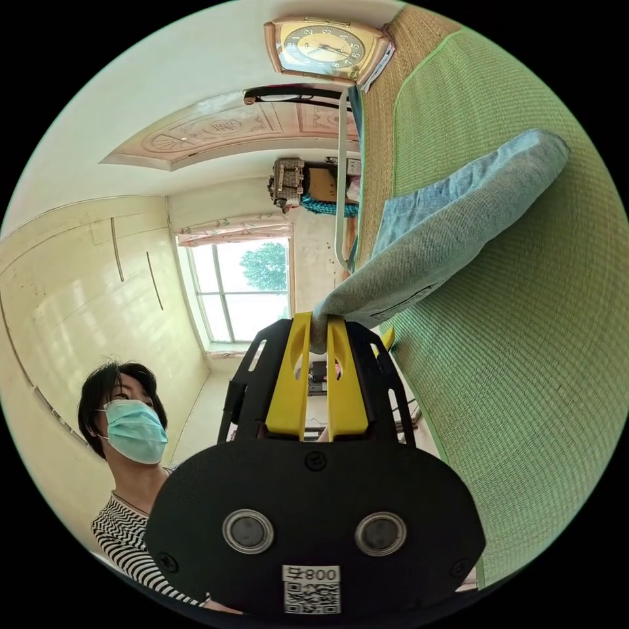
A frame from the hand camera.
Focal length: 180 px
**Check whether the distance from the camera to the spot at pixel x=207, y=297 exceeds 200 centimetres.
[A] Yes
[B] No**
[A]

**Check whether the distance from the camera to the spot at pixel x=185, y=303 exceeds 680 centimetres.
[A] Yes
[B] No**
[B]

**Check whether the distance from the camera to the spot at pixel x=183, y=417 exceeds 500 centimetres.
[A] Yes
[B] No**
[B]

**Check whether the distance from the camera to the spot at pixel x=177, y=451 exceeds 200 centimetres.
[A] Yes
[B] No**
[A]

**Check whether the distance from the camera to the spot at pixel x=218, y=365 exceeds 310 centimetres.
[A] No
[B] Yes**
[B]

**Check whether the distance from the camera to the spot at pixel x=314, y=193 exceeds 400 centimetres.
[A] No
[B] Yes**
[A]

